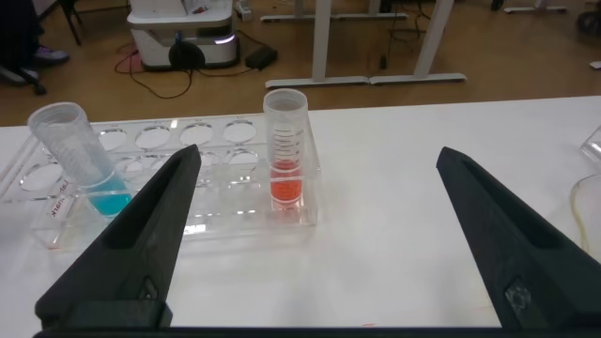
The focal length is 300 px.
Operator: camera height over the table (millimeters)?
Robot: 237 millimeters
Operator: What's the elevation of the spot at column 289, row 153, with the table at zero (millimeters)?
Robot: 81 millimeters
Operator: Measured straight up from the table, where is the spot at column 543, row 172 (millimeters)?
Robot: 0 millimeters
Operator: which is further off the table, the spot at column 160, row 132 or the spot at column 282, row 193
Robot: the spot at column 160, row 132
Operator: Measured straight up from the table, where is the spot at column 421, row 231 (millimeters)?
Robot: 0 millimeters
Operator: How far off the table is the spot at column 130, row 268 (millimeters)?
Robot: 162 millimeters
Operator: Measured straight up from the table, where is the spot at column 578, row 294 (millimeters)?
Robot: 163 millimeters
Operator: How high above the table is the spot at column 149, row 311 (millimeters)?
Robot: 158 millimeters
